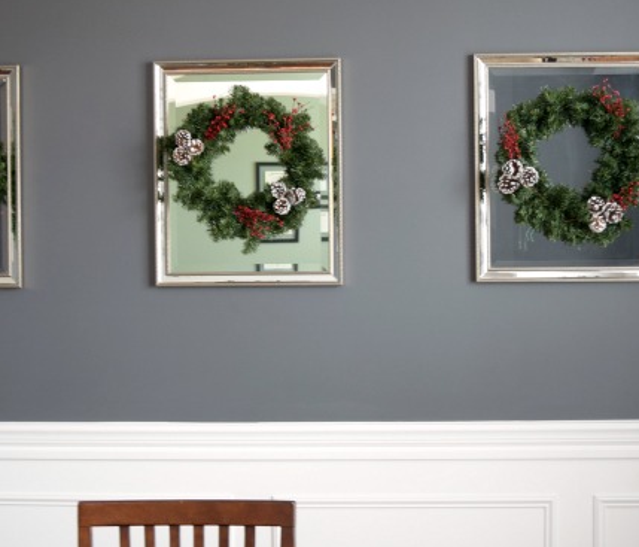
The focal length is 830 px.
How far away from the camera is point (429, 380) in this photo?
96.9 inches

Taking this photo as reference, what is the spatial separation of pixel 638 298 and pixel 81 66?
5.77 ft

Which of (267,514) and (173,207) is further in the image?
(173,207)

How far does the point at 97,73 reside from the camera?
2376 millimetres

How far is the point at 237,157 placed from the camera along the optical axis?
2380 mm

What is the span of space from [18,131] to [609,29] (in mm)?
1745

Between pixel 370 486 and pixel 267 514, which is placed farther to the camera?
pixel 370 486

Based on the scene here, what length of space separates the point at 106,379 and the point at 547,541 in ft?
4.48

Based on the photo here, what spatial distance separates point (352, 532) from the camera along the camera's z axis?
2.46m

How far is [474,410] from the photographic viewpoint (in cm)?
247

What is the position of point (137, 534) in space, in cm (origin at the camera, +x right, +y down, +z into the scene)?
(-51, 73, 236)

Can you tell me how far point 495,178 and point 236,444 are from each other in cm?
108

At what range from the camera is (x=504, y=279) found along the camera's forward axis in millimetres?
2426

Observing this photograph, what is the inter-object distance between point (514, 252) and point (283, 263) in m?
0.67

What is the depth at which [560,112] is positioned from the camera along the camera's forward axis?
2364 millimetres

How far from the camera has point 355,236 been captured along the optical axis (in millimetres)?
2426

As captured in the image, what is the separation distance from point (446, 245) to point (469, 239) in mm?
71

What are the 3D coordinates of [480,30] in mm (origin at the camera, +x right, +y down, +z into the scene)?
(466, -704, 2393)

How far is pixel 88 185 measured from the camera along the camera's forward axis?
2.40 meters

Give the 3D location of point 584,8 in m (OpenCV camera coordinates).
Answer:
(0.77, -0.77, 2.40)
